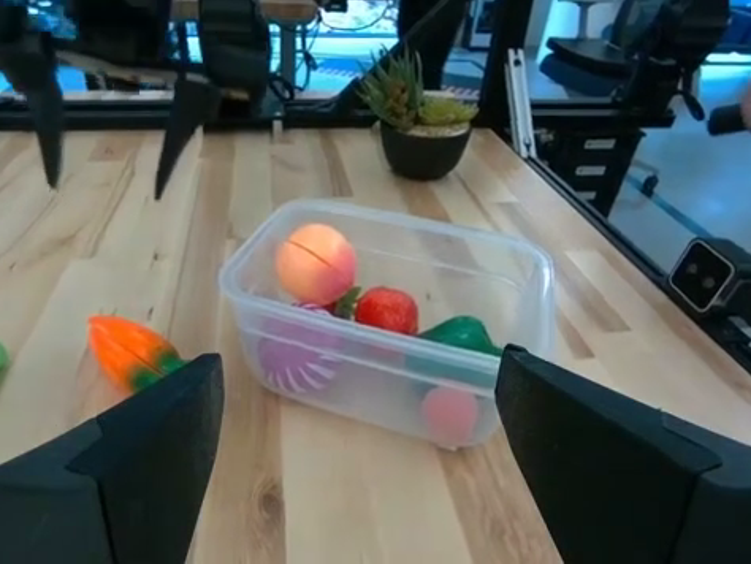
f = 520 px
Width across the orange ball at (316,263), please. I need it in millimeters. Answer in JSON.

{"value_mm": 52}

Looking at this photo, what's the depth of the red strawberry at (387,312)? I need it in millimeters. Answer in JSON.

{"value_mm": 326}

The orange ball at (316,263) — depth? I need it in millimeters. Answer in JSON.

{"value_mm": 312}

